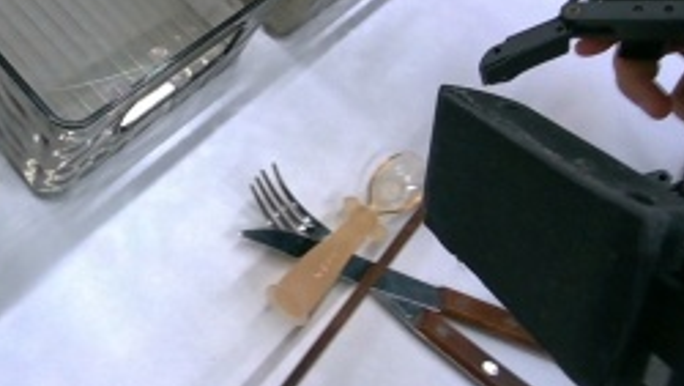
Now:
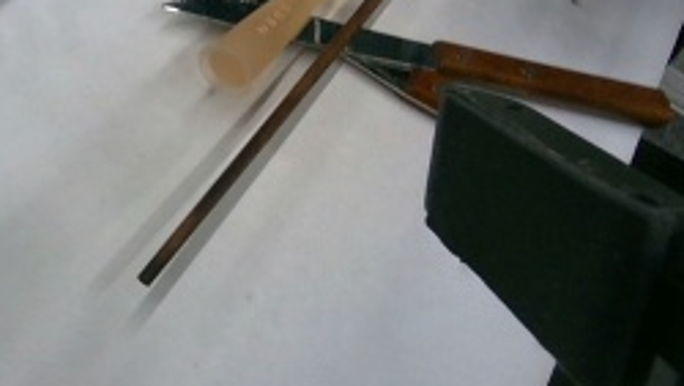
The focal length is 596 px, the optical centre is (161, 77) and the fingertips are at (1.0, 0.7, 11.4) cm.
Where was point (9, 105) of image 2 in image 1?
[117, 301]
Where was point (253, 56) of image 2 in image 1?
[309, 295]
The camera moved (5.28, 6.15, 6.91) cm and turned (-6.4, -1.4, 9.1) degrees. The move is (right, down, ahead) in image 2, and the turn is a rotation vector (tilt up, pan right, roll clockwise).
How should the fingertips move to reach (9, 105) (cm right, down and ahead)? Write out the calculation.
Match in image 1: (117, 301)
Lens distortion: small
Without the rotation = (117, 301) rotated by (6.4, 1.4, -9.1) degrees = (162, 231)
Parallax in x = 162 - 9 = 153 px
Pixels from centre = 162 - 161 = 1 px
Depth = (focal length * move right - pixels from centre * move ahead) / parallax = (596 * 5.28 - 1 * 6.91) / 153 = (3146.88 - 6.91) / 153 = 3139.97 / 153 = 20.5 cm
Right of the camera = (x - centre x) * depth / focal length = (9 - 161) * 20.5 / 596 = -5.2 cm
Down from the camera = (y - centre y) * depth / focal length = (105 - 77) * 20.5 / 596 = 1.0 cm
From the fingertips = (right, down, depth) - fingertips = (-5.2, 1.0, 20.5) - (1.0, 0.7, 11.4) = (-6.2, 0.3, 9.1) cm
If I closed now, would that point be between the fingertips? no
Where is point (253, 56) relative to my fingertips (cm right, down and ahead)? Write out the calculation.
Match in image 1: (309, 295)
Lens distortion: small
Without the rotation = (309, 295) rotated by (6.4, 1.4, -9.1) degrees = (346, 197)
Parallax in y = 197 - 56 = 141 px
Pixels from centre = 197 - 77 = 120 px
Depth = (focal length * move down - pixels from centre * move ahead) / parallax = (596 * 6.15 - 120 * 6.91) / 141 = (3665.4 - 829.2) / 141 = 2836.2 / 141 = 20.1 cm
Right of the camera = (x - centre x) * depth / focal length = (253 - 161) * 20.1 / 596 = 3.1 cm
Down from the camera = (y - centre y) * depth / focal length = (56 - 77) * 20.1 / 596 = -0.7 cm
From the fingertips = (right, down, depth) - fingertips = (3.1, -0.7, 20.1) - (1.0, 0.7, 11.4) = (2.1, -1.4, 8.7) cm
If I closed now, would that point be between the fingertips? no
